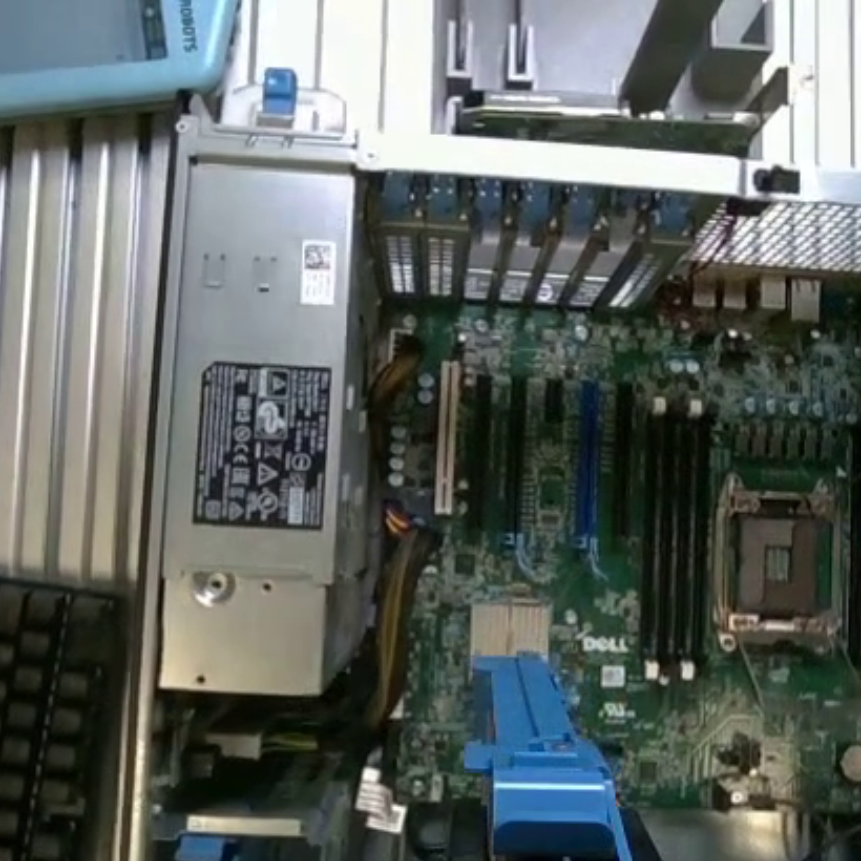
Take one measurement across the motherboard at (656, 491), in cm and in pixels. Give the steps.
Physical size ≈ 28.6 cm
Edges: (654, 314), (660, 807)
Size in pixels = √((660 - 654)² + (807 - 314)²) = 493 px
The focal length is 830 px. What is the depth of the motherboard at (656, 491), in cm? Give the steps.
Distance from the camera = focal length × physical size / size in pixels = 830 × 28.6 / 493 = 48.2 cm
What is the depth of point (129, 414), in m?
0.486
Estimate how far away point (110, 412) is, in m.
0.485
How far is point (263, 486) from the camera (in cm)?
32.2
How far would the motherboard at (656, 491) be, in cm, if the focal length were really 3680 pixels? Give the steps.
Distance from the camera = focal length × physical size / size in pixels = 3680 × 28.6 / 493 = 213.5 cm
